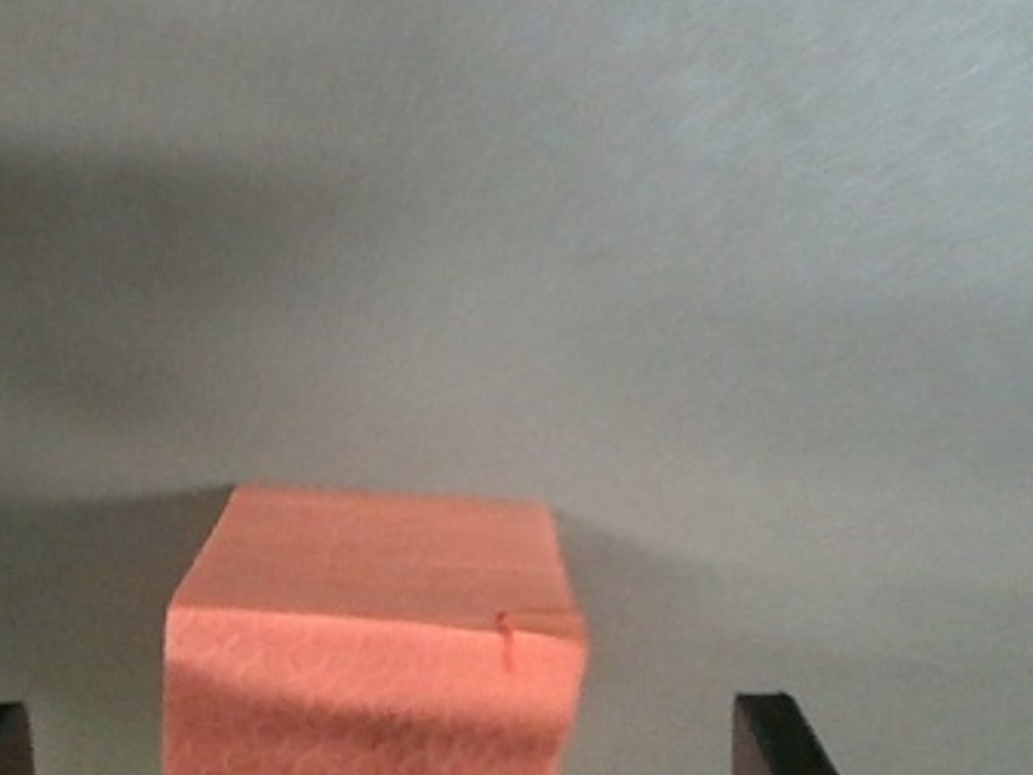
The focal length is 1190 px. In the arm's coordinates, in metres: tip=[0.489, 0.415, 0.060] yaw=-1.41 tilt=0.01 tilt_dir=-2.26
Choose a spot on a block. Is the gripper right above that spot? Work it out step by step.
Block: at (373, 650)
Where the gripper would land: (386, 713)
Gap right in the image ≈ -0.002 m
Gap up in the image ≈ 0.009 m
Image right, in the arm's axes = (cos(yaw), sin(yaw)) = (cos(-1.41), sin(-1.41)) = (0.160, -0.987)
Image up, in the arm's axes = (-sin(yaw), cos(yaw)) = (0.987, 0.160)
Move = gap right * image right + gap up * image up = -0.002 * (0.160, -0.987) + 0.009 * (0.987, 0.160) = (0.009, 0.003) m
New position = tip + move = (0.489, 0.415) + (0.009, 0.003) = (0.498, 0.418) m
Length of the move = sqrt(0.009^2 + 0.003^2) = 0.009 m
Lined up (within 0.02 m)? 0.009 < 0.02, so yes
